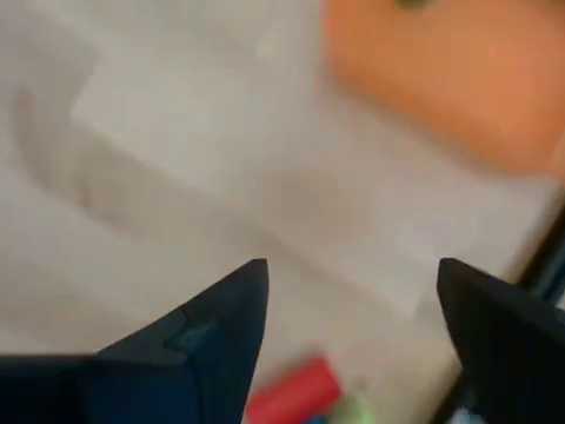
In this wrist photo, which way must the orange tray at column 472, row 83 be shifted sideways to sit at the horizontal centre?
Answer: Left
is the red block at column 290, row 395 on the right of the claw? True or false?
Answer: False
If the robot picked up the red block at column 290, row 395 and carried it over to the orange tray at column 472, row 83, would it move up or down in the image?
Answer: Up
